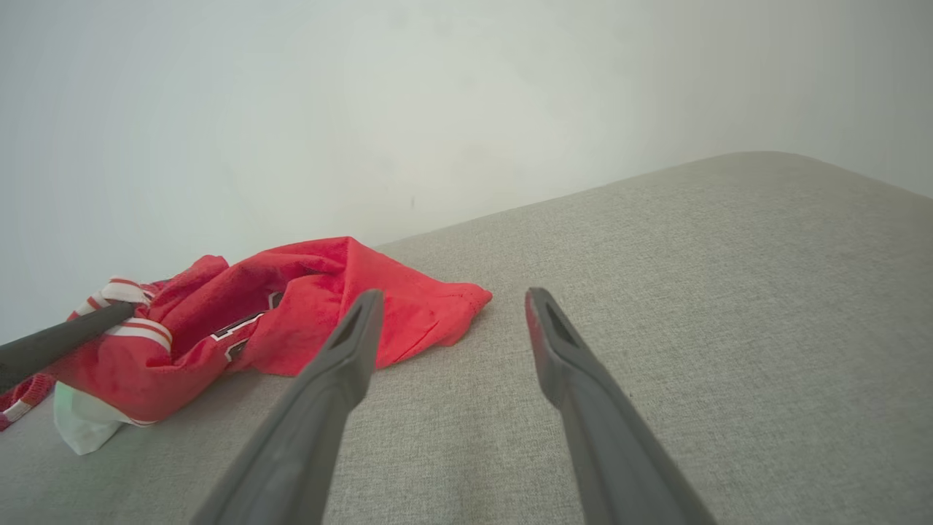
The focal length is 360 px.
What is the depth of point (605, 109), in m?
0.516
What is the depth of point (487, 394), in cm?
20.3
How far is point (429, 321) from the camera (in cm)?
23.9
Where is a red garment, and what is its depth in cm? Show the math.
Pixel: (212, 327)
Endpoints: (252, 257), (280, 373)
Apparent size = √((280 − 252)² + (373 − 257)²) = 119 px
Physical size ≈ 8.5 cm
Distance = focal length × physical size ÷ apparent size = 360 × 8.5 ÷ 119 = 25.7 cm
